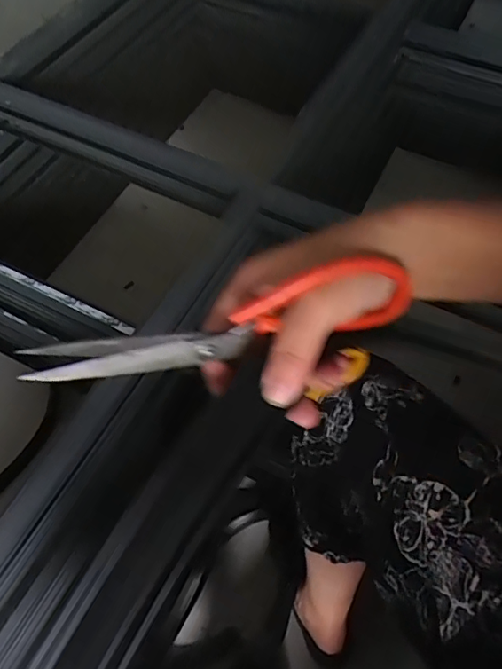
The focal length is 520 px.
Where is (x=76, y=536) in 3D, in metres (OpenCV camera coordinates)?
(-0.212, 0.245, 0.625)

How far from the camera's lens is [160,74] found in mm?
1548

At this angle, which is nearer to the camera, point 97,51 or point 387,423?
point 387,423

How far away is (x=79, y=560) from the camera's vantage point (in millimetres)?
627

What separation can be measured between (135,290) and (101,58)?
2.152 feet

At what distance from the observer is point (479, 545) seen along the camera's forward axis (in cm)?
45.4

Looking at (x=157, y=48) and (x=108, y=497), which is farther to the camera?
(x=157, y=48)

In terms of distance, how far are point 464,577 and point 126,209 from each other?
1.180 metres

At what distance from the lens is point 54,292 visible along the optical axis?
82.4 centimetres

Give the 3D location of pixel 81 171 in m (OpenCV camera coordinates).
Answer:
(-0.375, -0.359, 1.137)

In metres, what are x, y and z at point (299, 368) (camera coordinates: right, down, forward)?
(0.025, 0.018, 0.267)

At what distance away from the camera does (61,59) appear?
1.320 meters

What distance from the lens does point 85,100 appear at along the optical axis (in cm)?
139.2

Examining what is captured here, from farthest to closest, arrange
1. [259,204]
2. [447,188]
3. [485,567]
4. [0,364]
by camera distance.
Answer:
[447,188] → [0,364] → [259,204] → [485,567]

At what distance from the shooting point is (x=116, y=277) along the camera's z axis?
57.96 inches

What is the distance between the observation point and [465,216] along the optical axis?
0.284 meters

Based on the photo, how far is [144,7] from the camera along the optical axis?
1.370 meters

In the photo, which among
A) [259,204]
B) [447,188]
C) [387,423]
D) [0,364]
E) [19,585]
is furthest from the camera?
[447,188]

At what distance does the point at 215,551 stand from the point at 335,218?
1.963 feet

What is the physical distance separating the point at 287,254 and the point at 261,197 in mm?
597

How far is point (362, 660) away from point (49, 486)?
1.835ft

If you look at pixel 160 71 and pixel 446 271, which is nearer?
pixel 446 271

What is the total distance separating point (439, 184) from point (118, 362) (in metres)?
1.253
